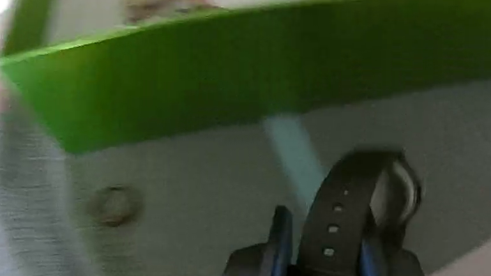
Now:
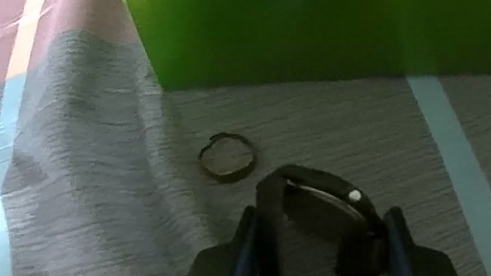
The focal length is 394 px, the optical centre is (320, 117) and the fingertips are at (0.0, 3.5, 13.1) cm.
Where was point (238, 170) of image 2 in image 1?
[122, 216]
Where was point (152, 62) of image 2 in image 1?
[55, 136]
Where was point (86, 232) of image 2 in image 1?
[18, 273]
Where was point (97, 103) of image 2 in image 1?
[19, 171]
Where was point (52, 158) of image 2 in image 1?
out of view
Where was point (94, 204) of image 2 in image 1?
[22, 252]
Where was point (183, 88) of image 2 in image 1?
[84, 151]
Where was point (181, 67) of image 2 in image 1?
[79, 136]
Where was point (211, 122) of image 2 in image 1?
[105, 177]
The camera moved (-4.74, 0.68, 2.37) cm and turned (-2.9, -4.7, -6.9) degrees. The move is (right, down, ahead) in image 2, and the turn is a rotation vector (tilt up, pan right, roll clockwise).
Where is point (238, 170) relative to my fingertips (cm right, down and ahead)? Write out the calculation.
In image 1: (122, 216)
Lens distortion: too large to triangulate
Estimated depth: about 13.6 cm
Right of the camera = (x - centre x) * depth / focal length = (238 - 320) * 13.6 / 394 = -2.8 cm
Down from the camera = (y - centre y) * depth / focal length = (170 - 117) * 13.6 / 394 = 1.8 cm
From the fingertips = (right, down, depth) - fingertips = (-2.8, 1.8, 13.6) - (0.0, 3.5, 13.1) = (-2.8, -1.7, 0.5) cm
Would closing now pinch that exact spot? maybe
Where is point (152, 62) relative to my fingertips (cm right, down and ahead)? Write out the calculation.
In image 1: (55, 136)
Lens distortion: too large to triangulate
Estimated depth: about 13.6 cm
Right of the camera: about -6.3 cm
Down from the camera: about -2.0 cm
From the fingertips = (right, down, depth) - fingertips = (-6.3, -2.0, 13.6) - (0.0, 3.5, 13.1) = (-6.3, -5.5, 0.5) cm
Would closing now pinch that exact spot? no
